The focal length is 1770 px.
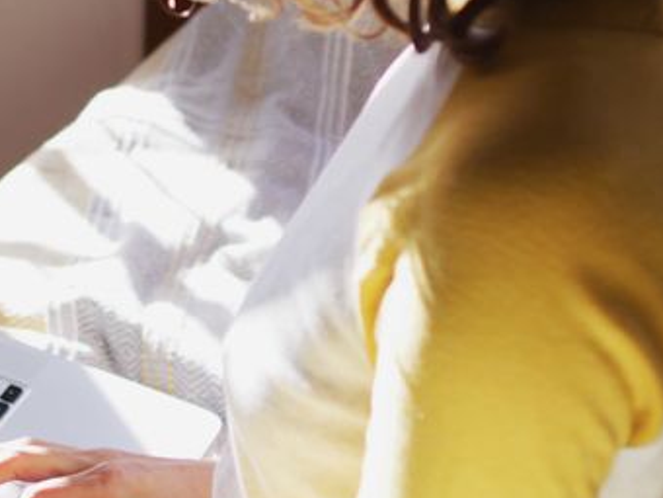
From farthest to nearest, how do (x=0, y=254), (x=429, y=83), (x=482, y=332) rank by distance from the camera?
(x=0, y=254) → (x=429, y=83) → (x=482, y=332)

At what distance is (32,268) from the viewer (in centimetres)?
142

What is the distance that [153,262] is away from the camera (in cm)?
146

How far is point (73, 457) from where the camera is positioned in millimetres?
1045

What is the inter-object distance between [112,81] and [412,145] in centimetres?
136

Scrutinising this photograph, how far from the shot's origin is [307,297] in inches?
29.2

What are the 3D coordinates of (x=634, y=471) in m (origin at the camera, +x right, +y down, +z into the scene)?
(0.11, 0.08, 0.67)

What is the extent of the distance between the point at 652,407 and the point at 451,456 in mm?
80

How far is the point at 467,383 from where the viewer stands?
0.60 meters

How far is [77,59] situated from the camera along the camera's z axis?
1.99m

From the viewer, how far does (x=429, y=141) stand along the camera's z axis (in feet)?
2.17

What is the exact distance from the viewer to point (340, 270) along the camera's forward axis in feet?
2.36

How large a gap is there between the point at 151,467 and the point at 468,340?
0.47 m

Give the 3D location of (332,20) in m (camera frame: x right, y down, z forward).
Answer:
(0.00, -0.10, 0.81)

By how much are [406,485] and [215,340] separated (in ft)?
2.42

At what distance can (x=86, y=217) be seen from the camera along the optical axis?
150cm

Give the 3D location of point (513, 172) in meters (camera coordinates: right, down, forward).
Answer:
(0.06, -0.03, 0.62)

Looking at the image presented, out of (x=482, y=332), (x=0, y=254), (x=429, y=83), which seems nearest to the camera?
(x=482, y=332)

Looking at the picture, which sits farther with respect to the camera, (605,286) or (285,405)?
(285,405)

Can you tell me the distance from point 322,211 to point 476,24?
12 cm

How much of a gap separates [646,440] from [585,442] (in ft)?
0.16

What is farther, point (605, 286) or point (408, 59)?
point (408, 59)

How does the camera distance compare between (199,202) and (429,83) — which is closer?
(429,83)
